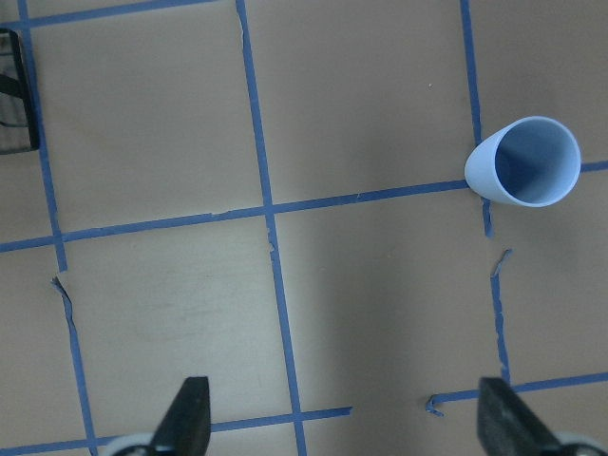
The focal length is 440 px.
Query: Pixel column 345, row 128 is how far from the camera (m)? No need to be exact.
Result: approx. 0.49m
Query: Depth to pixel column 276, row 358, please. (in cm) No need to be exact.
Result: approx. 50cm
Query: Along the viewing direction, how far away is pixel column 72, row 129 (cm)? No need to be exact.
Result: approx. 49cm
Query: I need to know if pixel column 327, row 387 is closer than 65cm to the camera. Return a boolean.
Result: true
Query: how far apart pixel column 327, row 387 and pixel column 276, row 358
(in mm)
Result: approx. 66mm
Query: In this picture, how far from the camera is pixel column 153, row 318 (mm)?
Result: approx. 503mm
